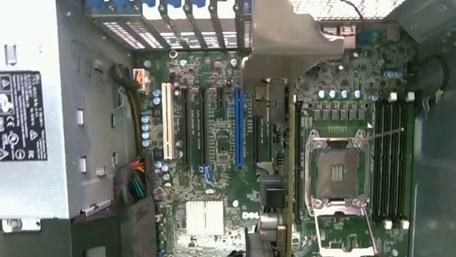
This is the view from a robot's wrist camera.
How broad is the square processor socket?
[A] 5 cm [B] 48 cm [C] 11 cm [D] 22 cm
[A] 5 cm
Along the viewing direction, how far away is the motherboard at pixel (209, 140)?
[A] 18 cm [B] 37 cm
[B] 37 cm
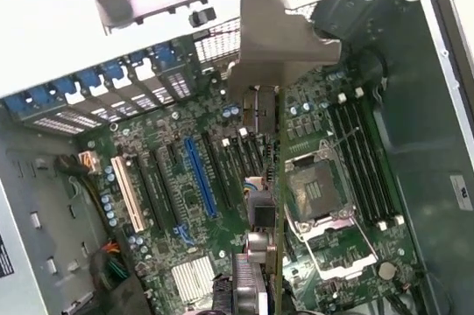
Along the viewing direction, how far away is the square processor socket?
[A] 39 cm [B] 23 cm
[A] 39 cm
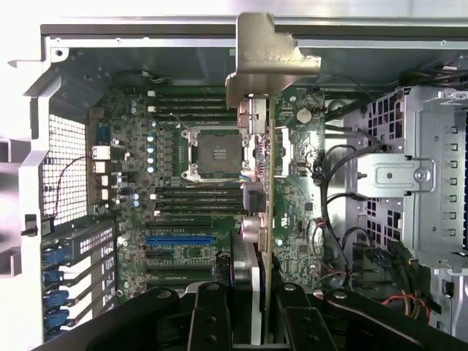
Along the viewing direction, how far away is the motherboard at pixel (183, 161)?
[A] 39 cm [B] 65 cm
[A] 39 cm
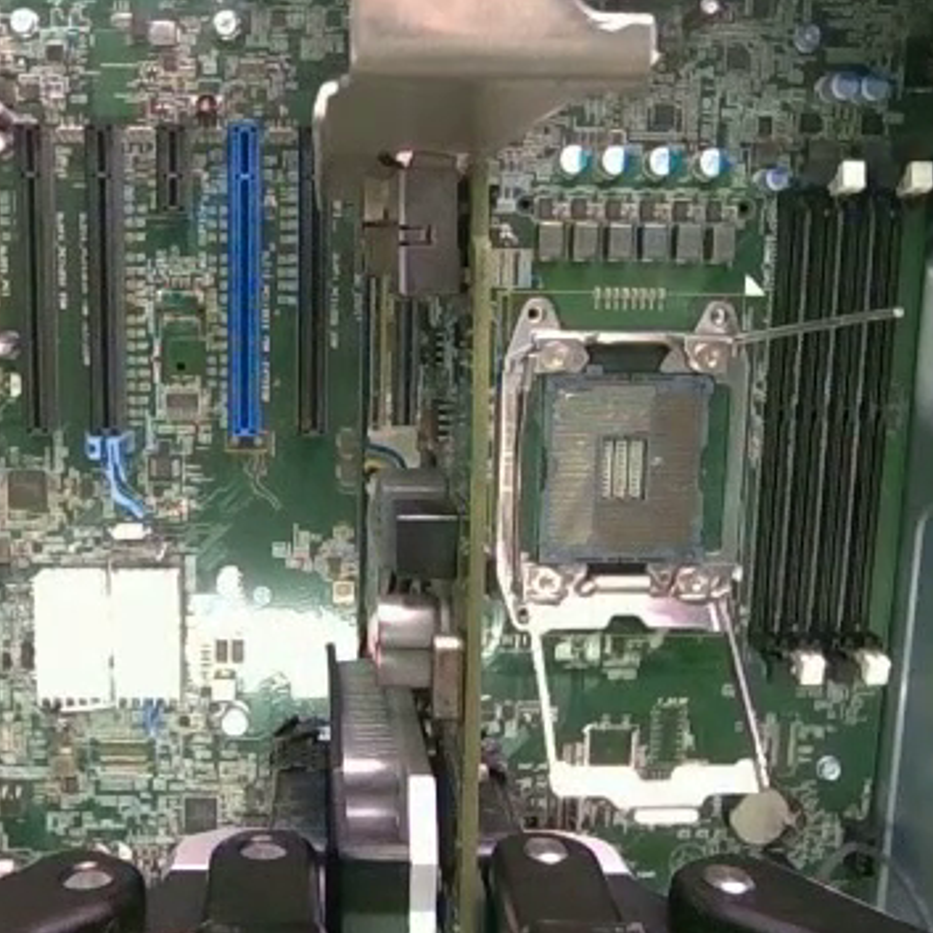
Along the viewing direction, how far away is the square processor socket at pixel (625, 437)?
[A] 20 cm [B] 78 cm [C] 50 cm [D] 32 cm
[D] 32 cm
